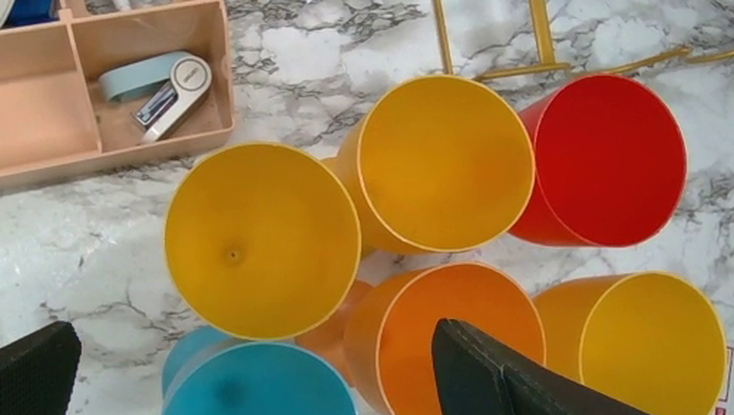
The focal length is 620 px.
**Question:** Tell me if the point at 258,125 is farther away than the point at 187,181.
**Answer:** yes

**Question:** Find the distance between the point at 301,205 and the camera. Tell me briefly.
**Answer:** Around 30.2cm.

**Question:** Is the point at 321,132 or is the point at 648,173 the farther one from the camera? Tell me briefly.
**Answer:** The point at 321,132 is the farther one.

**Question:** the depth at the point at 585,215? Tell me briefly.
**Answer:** Close to 35.6cm.

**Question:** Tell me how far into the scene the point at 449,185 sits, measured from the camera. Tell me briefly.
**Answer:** Roughly 34.3cm.

